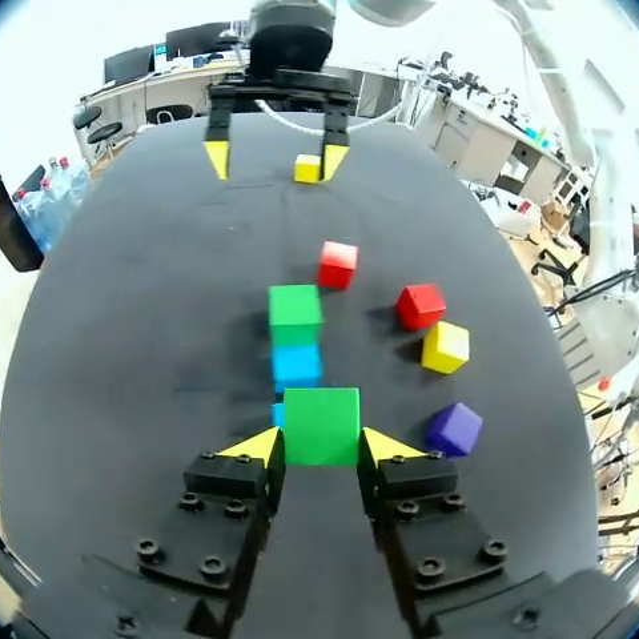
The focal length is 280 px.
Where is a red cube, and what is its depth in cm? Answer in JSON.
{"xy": [421, 305], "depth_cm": 22.9}
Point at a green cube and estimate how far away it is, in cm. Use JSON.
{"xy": [324, 416], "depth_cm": 10.3}
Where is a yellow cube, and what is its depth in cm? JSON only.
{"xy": [447, 340], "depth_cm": 21.4}
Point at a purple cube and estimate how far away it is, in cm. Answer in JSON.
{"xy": [454, 429], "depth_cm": 17.6}
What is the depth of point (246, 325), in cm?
23.3
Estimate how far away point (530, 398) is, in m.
0.229
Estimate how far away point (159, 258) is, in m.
0.258
